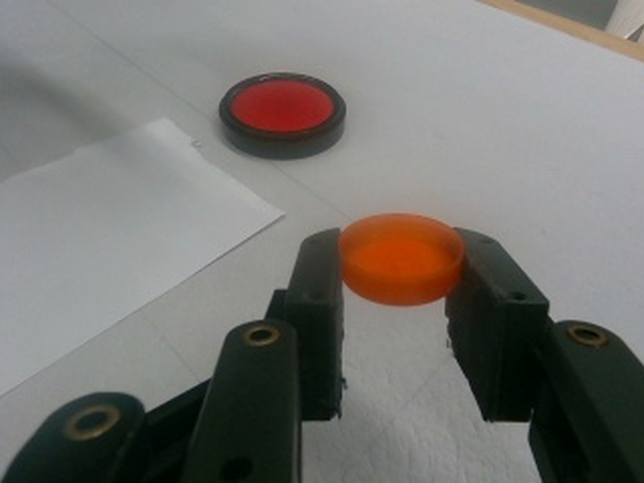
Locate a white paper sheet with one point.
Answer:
[63, 250]

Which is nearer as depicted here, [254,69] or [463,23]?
[254,69]

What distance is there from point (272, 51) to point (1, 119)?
6.56 inches

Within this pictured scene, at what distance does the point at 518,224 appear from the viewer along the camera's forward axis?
7.82 inches

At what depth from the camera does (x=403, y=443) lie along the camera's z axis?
13.4cm

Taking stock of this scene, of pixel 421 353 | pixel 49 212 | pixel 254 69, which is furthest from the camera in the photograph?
pixel 254 69

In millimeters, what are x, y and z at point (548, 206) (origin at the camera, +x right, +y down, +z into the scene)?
(112, -17, 207)

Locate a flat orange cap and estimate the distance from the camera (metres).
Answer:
(401,258), 0.084 metres

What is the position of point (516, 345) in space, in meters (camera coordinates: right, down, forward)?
(0.030, 0.016, 0.065)

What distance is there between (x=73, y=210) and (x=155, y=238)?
0.043m

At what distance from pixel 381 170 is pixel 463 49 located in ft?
0.547

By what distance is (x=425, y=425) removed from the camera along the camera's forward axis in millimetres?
137

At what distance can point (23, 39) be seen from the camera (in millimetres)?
310

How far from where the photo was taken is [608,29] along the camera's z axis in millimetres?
1354

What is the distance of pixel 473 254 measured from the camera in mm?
80

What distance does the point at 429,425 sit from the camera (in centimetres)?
13.7

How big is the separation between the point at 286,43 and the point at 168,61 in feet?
0.275

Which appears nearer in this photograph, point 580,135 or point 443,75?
point 580,135

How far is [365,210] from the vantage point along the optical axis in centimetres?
20.3
